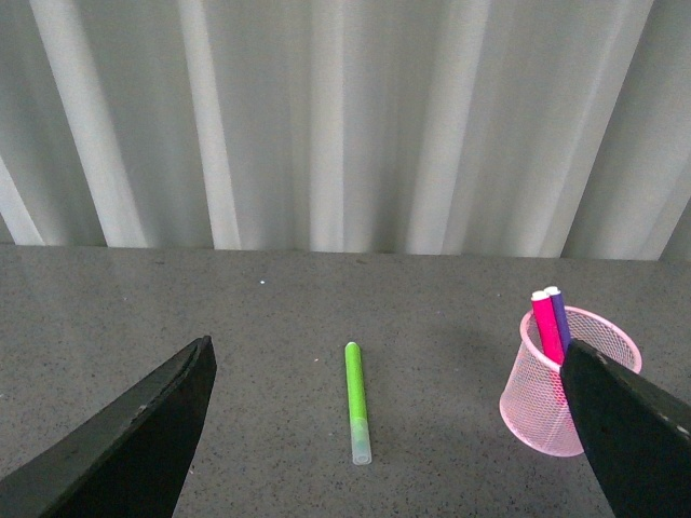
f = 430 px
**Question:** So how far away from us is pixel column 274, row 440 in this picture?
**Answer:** 37.0 centimetres

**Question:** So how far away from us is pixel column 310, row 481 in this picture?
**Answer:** 34.0 centimetres

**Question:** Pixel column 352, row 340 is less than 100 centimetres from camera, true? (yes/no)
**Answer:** yes

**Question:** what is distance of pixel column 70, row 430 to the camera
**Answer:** 37.1 centimetres

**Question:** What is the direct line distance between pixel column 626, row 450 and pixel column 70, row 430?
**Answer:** 42.6 centimetres

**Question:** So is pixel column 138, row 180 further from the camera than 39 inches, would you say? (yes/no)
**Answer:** no

